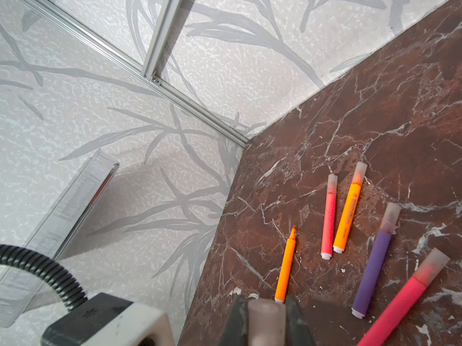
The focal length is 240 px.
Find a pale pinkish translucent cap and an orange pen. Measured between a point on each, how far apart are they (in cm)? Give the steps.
Pale pinkish translucent cap: at (389, 219), depth ≈ 29.1 cm
Orange pen: at (359, 174), depth ≈ 36.3 cm
Gap in the image plane ≈ 5.2 cm
Depth gap = 36.3 - 29.1 = 7.2 cm
Straight-line distance = sqrt(gap in the image plane^2 + depth gap^2) = sqrt(5.2^2 + 7.2^2) = 8.9 cm
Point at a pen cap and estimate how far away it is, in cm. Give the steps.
Position in the image: (436, 259)
Opposite edges: (419, 281), (442, 253)
Apparent span = sqrt((442 - 419)^2 + (281 - 253)^2) = 36 px
Real span ≈ 3.4 cm
Depth = focal length * real span / apparent span = 240 * 3.4 / 36 = 22.7 cm
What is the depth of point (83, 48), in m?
0.703
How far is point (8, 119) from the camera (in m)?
0.574
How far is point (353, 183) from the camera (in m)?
0.360
